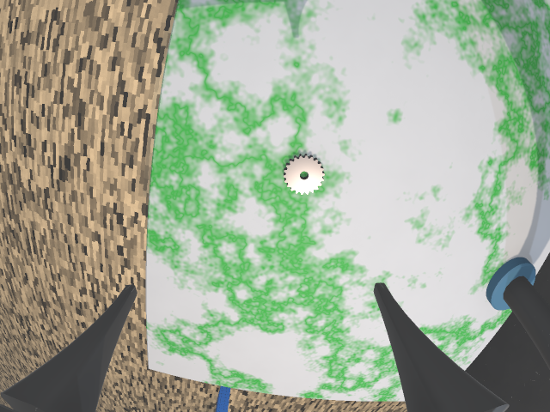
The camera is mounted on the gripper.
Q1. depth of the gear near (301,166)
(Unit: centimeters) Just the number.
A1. 30.9

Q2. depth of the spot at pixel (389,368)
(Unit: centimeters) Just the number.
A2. 46.1

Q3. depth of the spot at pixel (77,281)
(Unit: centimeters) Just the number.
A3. 120.3

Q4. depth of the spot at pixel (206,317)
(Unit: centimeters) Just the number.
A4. 40.7

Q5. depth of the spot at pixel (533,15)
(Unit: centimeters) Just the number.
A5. 23.2

